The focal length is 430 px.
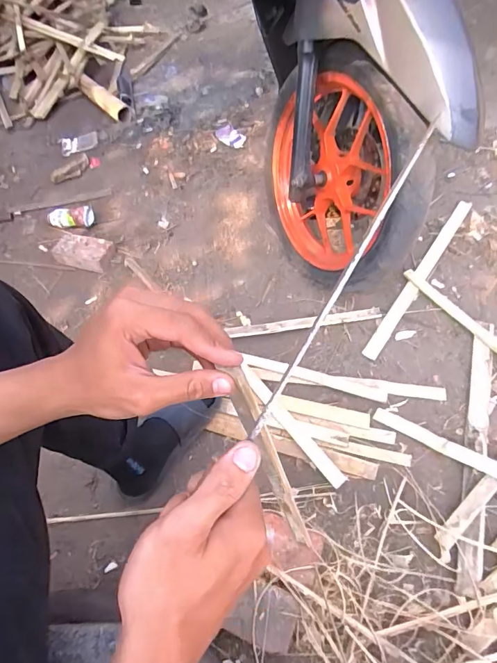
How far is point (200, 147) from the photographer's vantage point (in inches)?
54.52

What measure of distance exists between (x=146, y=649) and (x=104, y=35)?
2.225 metres

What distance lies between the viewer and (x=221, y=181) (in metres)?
1.314

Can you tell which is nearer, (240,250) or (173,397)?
(173,397)

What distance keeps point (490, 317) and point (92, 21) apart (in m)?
2.039

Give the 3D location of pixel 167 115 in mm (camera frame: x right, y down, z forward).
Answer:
(-284, -758, 1496)

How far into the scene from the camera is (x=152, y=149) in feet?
4.586

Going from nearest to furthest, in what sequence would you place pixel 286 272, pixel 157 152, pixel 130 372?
pixel 130 372 < pixel 286 272 < pixel 157 152

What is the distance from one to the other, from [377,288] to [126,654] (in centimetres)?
91.3

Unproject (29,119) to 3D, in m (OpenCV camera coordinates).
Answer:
(-0.802, -0.777, 1.558)

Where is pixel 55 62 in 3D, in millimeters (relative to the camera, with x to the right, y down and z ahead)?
(-755, -1051, 1661)

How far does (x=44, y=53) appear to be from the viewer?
172.9 cm

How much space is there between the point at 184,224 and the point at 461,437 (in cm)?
86.4

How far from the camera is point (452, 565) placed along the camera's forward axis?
688mm

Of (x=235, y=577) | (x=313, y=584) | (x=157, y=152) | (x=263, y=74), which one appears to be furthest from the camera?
(x=263, y=74)

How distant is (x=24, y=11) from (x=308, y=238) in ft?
5.399

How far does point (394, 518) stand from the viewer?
2.394 ft

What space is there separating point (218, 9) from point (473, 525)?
257.0cm

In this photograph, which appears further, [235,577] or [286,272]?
[286,272]

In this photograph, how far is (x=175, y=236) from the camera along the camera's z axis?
119.4cm

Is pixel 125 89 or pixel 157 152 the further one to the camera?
pixel 125 89

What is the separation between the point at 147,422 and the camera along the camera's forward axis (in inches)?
31.30

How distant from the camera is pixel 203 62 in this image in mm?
1774
